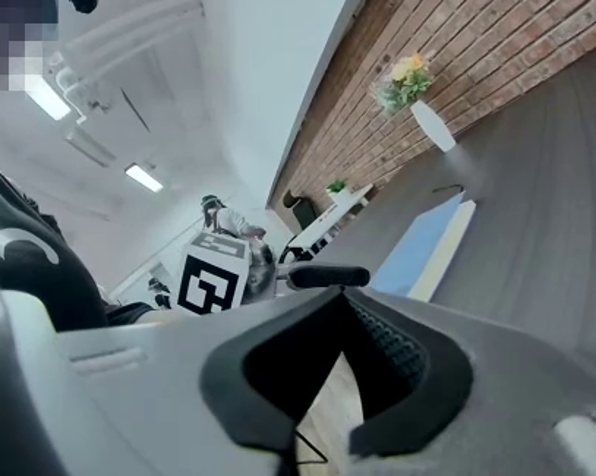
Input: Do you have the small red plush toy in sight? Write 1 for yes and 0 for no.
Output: 0
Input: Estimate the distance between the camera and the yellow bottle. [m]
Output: I don't see a yellow bottle.
